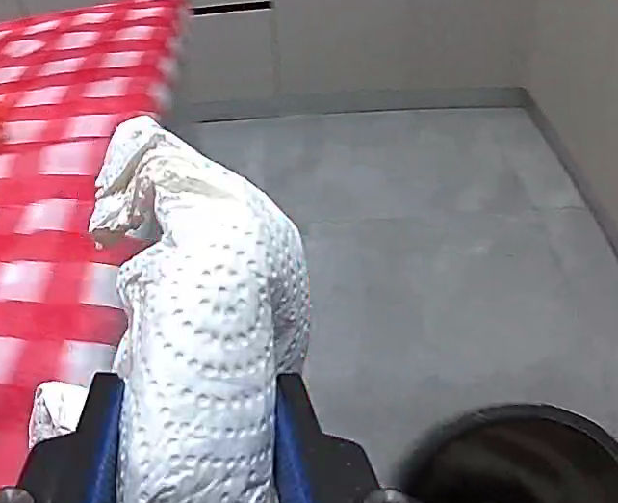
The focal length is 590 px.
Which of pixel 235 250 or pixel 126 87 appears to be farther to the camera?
pixel 126 87

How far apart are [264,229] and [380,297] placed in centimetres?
131.8

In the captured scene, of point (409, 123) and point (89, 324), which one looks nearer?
point (89, 324)

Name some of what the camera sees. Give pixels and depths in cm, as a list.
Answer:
- crumpled white paper towel [210,337]: 10.6 cm
- bin [544,486]: 50.0 cm

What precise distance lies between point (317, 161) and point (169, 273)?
1719 mm

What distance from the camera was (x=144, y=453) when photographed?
0.09 metres

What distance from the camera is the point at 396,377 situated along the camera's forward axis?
126.7 centimetres

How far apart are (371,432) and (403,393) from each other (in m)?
0.12

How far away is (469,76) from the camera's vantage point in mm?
1919

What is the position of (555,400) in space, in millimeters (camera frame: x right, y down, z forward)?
(558, 323, 1206)

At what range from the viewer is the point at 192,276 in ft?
0.36

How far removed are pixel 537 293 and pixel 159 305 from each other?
4.763ft

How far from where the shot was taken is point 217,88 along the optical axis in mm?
1882

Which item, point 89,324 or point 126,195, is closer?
point 126,195

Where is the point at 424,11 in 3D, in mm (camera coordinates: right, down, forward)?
(387, -744, 1739)

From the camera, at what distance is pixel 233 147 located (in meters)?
1.87

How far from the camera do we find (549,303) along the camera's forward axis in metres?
1.40

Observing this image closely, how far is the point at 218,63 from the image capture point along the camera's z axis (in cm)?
181.3
